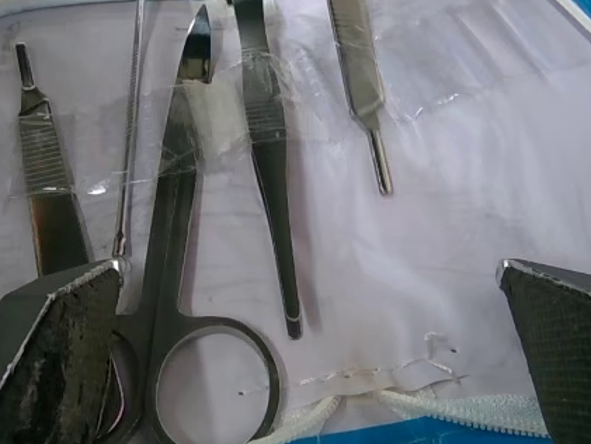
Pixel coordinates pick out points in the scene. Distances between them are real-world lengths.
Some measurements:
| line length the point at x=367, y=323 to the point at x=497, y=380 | 0.022 meters |
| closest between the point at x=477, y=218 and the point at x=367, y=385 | the point at x=367, y=385 |
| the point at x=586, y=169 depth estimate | 0.113 meters |
